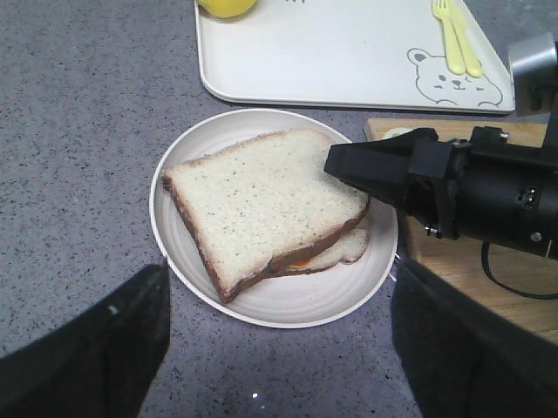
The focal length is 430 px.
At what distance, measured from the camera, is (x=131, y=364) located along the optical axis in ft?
0.286

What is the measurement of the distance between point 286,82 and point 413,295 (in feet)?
1.252

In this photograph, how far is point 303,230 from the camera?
299mm

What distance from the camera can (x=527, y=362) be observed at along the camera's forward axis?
0.214 ft

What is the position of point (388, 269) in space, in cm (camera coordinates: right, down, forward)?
(8.3, 6.1, 32.7)

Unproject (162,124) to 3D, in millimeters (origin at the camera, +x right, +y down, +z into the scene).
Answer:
(-106, -59, 388)

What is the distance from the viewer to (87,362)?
0.073 meters

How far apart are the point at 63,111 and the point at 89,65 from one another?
0.203 ft

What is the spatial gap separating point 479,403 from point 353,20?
0.534 meters

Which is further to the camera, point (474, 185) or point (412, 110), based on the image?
point (412, 110)

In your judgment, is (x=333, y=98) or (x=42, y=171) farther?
(x=333, y=98)

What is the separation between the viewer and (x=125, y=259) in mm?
312

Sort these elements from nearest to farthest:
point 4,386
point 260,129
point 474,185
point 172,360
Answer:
1. point 4,386
2. point 474,185
3. point 172,360
4. point 260,129

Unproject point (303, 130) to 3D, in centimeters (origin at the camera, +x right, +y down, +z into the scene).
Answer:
(2.0, -4.9, 35.0)

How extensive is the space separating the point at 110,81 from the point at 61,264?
0.605ft

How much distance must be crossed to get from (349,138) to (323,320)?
0.651 ft

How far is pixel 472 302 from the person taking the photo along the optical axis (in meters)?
0.084

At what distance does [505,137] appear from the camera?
10.35 inches

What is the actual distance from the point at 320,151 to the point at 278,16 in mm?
251

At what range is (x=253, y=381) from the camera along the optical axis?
285mm

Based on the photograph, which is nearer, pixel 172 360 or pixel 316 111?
pixel 172 360

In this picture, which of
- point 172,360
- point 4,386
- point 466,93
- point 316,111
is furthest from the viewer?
point 466,93

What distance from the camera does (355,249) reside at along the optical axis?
340 mm
